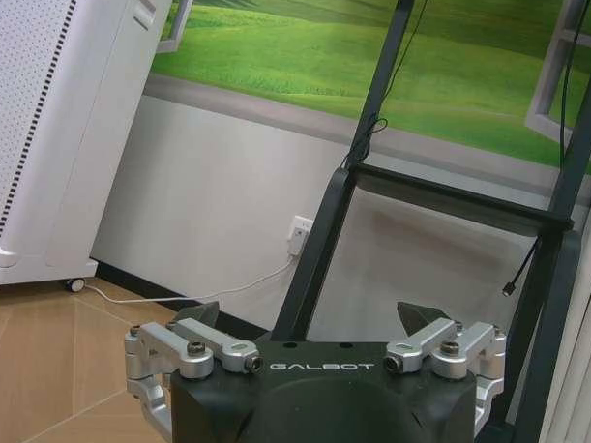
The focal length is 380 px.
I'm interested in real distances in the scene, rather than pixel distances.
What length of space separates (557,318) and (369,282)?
48.2 centimetres

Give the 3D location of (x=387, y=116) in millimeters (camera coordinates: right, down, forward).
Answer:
(279, -319, 1152)

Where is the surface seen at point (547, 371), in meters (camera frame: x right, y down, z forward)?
(0.486, 0.290, 0.729)

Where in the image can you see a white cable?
(230, 291)

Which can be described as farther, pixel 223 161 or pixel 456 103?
pixel 223 161

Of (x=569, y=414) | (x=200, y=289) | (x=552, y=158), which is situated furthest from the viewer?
(x=200, y=289)

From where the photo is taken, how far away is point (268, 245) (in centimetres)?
121.3

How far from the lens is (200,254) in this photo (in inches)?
49.93

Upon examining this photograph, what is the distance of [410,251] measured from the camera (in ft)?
3.63

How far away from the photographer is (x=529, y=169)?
1050 mm

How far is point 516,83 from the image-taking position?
3.521 ft

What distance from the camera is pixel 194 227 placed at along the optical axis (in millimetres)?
1280

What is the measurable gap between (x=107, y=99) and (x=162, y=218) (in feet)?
1.46

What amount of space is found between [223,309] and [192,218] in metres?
0.33

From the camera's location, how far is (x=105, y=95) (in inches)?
39.23

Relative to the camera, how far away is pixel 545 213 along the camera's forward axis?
756 mm

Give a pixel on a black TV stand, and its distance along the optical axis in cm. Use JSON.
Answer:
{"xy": [440, 194], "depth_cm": 83.1}

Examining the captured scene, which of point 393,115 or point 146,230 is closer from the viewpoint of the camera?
point 393,115

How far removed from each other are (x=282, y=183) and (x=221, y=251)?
1.003ft
